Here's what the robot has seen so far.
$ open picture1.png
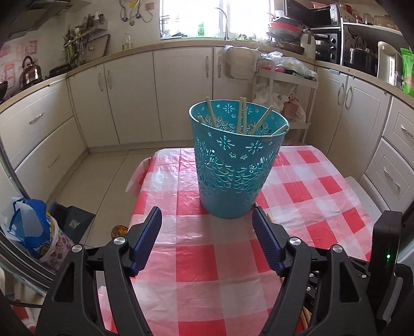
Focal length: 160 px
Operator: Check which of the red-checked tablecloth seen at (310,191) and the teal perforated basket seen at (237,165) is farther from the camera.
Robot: red-checked tablecloth
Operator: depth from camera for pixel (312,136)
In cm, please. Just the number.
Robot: 98.0
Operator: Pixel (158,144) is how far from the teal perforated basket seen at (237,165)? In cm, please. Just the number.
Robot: 109.1
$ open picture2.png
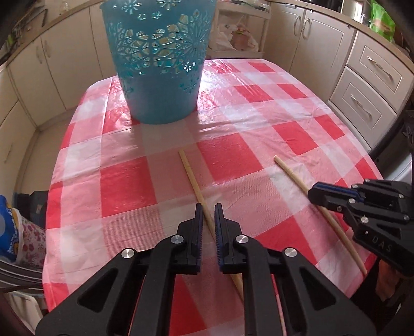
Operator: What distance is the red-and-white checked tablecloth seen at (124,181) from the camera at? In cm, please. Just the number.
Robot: 13.9
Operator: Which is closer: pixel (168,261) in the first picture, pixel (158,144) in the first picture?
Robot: pixel (168,261) in the first picture
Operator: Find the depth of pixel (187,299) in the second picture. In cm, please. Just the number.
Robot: 8.7
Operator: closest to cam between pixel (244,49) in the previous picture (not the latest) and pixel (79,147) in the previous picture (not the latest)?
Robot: pixel (244,49) in the previous picture (not the latest)
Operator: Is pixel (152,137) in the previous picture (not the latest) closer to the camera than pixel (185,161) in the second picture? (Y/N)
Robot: N
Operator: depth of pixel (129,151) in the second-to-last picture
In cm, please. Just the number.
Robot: 118.3
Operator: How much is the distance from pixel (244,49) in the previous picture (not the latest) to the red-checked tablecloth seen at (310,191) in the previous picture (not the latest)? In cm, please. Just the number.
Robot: 76.1
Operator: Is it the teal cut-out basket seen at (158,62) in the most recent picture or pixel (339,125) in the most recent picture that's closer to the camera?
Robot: teal cut-out basket seen at (158,62) in the most recent picture
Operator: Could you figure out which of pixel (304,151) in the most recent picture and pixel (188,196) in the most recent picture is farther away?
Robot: pixel (304,151) in the most recent picture
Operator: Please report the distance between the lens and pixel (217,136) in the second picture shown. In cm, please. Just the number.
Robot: 18.1
